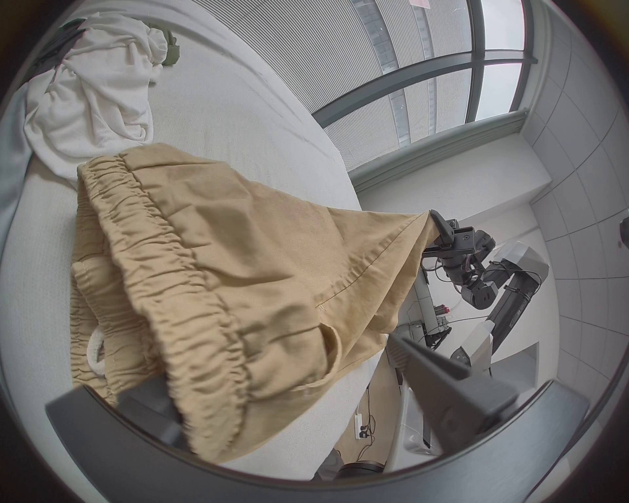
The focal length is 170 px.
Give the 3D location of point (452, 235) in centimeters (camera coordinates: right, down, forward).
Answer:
(24.8, -2.8, 25.2)

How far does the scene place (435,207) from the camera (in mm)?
1689

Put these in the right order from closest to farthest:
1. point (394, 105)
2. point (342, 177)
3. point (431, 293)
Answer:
point (342, 177) → point (394, 105) → point (431, 293)

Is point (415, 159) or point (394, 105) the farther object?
point (415, 159)

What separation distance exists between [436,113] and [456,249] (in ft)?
6.102

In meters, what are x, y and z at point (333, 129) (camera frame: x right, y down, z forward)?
(0.174, -1.049, 1.274)

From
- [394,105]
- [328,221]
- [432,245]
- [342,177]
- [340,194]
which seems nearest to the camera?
[328,221]

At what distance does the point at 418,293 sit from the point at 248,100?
2.696 m

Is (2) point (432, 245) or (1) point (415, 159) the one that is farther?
(1) point (415, 159)

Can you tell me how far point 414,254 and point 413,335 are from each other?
2342 mm

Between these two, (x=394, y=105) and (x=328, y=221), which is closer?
(x=328, y=221)

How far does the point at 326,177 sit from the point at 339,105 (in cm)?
101.3

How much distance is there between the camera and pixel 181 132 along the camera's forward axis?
140mm

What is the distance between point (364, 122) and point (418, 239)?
4.988 feet

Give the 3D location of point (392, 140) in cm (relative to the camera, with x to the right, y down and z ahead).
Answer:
(80.0, -112.9, 145.3)

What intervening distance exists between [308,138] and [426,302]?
246.2cm

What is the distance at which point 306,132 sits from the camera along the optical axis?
59.5 cm

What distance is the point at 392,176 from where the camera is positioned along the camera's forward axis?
5.992 ft

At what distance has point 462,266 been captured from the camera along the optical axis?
0.284m

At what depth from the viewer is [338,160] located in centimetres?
106.3

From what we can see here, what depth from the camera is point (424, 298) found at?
82.57 inches

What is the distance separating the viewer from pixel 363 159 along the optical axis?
1.653 m

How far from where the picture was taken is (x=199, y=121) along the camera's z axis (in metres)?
0.165
